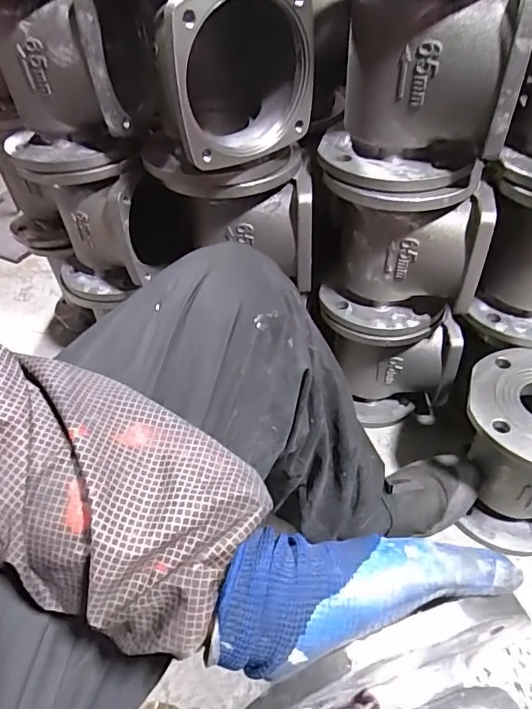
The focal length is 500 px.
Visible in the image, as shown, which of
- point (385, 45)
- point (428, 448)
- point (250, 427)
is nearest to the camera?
point (250, 427)

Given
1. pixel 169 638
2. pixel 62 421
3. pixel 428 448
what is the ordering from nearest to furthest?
pixel 169 638
pixel 62 421
pixel 428 448

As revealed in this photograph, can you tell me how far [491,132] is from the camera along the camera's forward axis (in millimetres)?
460

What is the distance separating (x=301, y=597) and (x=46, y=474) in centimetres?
13.4

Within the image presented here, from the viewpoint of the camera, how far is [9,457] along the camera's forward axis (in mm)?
241

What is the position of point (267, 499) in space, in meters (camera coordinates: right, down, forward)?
(0.001, 0.072, 0.250)

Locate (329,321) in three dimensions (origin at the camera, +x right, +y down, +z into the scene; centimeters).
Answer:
(8.6, -4.5, 67.9)

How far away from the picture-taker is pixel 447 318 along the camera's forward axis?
0.673 meters

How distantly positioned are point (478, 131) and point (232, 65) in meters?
0.347

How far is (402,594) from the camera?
0.230 meters

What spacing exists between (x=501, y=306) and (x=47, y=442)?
0.575 meters

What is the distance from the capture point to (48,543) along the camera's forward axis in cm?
24.0

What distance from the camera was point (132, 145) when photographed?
1.865 ft

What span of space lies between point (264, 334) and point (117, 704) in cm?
24.5

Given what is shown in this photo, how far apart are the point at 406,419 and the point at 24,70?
2.223 feet

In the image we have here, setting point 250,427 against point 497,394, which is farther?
point 497,394

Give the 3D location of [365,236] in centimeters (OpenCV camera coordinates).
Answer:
(12.0, -14.2, 60.7)

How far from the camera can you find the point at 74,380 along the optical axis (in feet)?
0.907

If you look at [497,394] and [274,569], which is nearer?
[274,569]

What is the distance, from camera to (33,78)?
53.4 cm

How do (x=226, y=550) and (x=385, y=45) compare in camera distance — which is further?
(x=385, y=45)

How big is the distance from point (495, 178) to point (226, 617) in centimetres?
52.2

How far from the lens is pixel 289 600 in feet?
0.736
